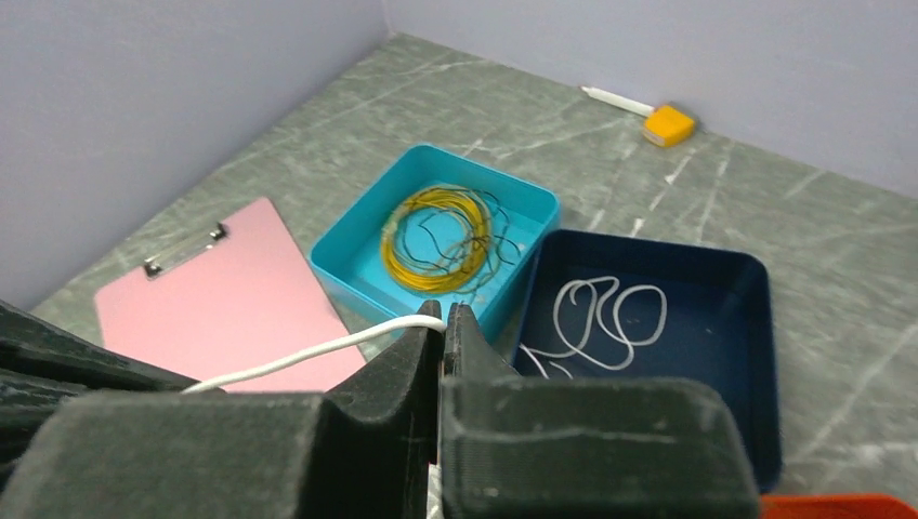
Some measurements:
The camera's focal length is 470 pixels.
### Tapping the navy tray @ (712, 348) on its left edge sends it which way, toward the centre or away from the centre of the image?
away from the centre

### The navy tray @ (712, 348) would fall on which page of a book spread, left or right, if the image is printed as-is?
right

